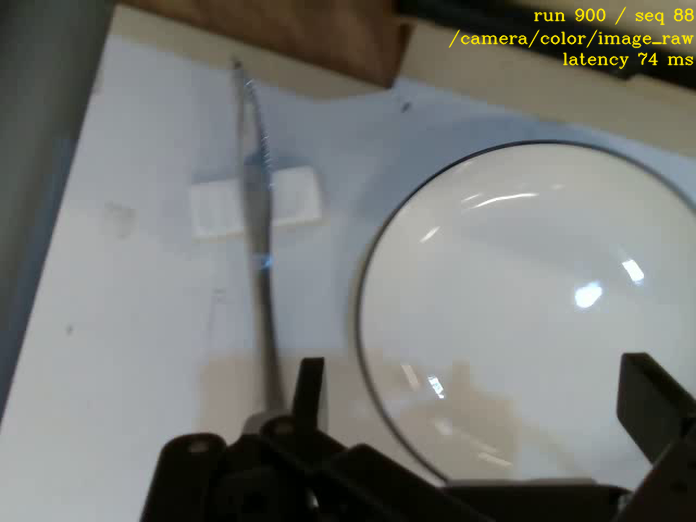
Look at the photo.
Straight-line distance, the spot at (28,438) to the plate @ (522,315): 0.287 metres.
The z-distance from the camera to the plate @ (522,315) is 0.347 metres.
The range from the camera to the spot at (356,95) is 0.371 metres.
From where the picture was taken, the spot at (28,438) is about 0.381 metres away.
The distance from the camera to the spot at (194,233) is 0.361 metres.
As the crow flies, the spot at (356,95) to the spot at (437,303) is 0.126 metres.
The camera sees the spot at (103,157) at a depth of 0.388 metres.
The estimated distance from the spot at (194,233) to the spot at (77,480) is 0.155 metres.
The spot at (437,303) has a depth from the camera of 0.351 metres.
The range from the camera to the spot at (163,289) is 0.377 metres.
